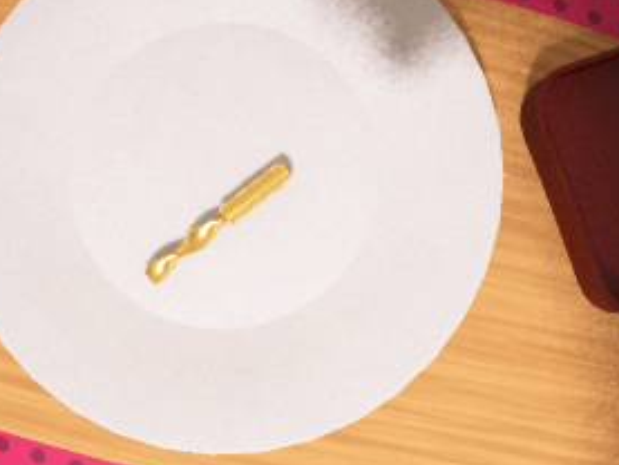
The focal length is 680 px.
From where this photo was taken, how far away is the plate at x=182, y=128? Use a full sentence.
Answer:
Along the camera's viewing axis, the plate at x=182, y=128 is 31.3 cm out.
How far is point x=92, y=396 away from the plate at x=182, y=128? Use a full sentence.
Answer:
The distance of point x=92, y=396 from the plate at x=182, y=128 is about 13.0 cm.
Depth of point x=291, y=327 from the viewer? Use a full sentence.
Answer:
The camera sees point x=291, y=327 at a depth of 30.9 cm.
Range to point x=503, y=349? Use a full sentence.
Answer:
Along the camera's viewing axis, point x=503, y=349 is 31.8 cm out.
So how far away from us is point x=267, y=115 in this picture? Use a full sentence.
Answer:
The distance between the camera and point x=267, y=115 comes out to 31.5 cm.
